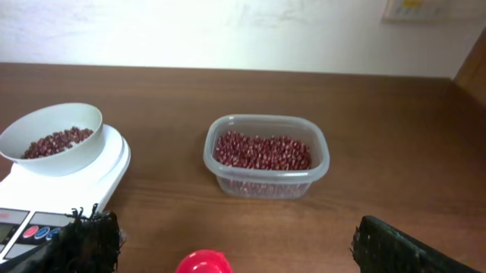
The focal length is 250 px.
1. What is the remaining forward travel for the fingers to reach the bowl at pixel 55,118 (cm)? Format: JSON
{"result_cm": 27}
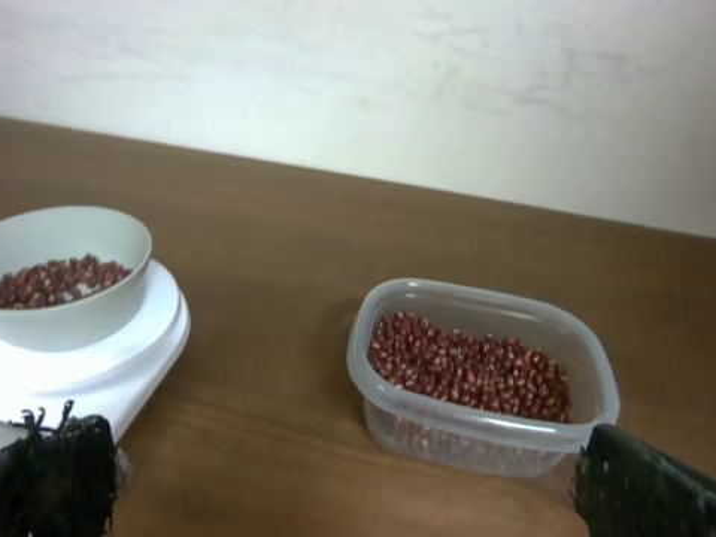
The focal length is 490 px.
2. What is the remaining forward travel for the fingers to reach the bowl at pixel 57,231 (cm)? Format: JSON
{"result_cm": 27}
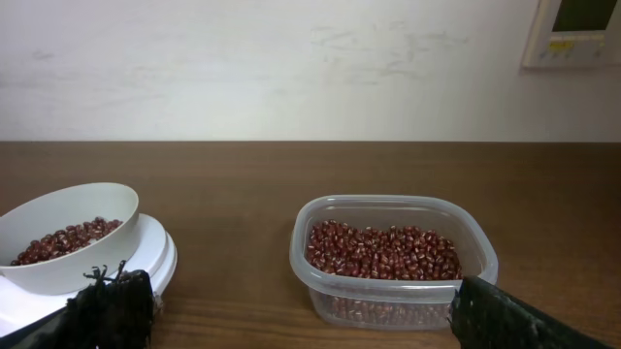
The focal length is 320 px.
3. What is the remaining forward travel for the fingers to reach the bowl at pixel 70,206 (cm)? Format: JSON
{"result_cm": 21}
